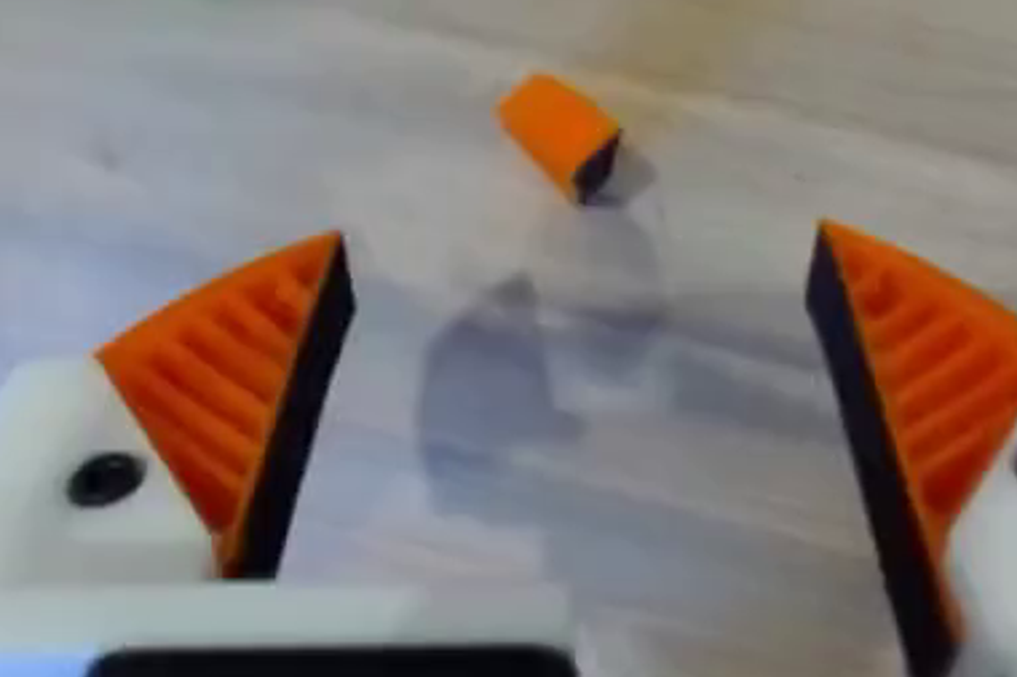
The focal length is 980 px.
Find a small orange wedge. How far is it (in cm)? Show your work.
Position in the image: (560, 132)
Edges: (535, 158), (592, 102)
Apparent size = sqrt((592 - 535)^2 + (158 - 102)^2) = 80 px
Real size ≈ 2.3 cm
Distance from the camera = focal length * real size / apparent size = 980 * 2.3 / 80 = 28.2 cm
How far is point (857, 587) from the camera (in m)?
0.342
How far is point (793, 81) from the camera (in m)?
0.358
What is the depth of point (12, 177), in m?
0.361
